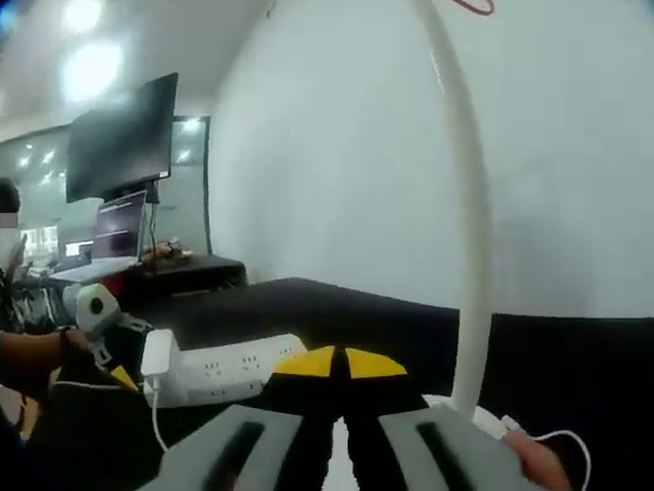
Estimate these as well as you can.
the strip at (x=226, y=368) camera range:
0.227 m
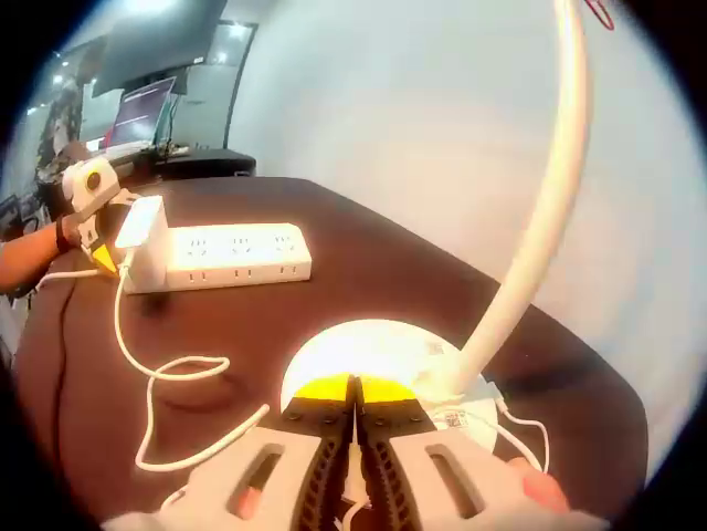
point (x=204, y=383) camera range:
0.108 m
